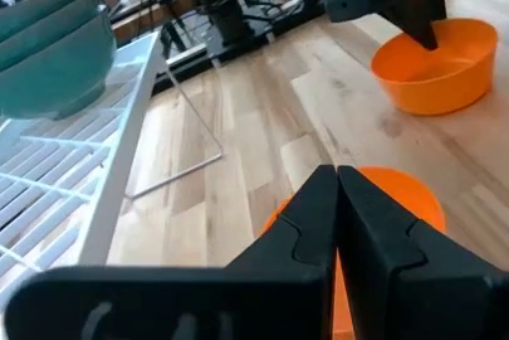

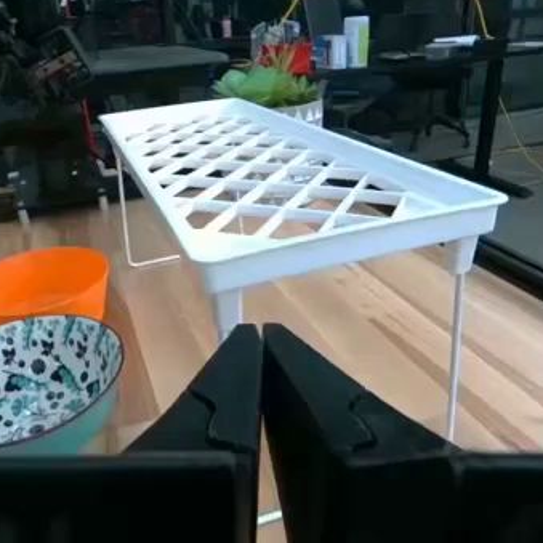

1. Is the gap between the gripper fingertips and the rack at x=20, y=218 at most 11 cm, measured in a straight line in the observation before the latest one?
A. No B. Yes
A
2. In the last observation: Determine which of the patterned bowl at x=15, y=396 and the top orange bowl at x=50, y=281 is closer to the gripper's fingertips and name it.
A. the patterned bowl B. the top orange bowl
A
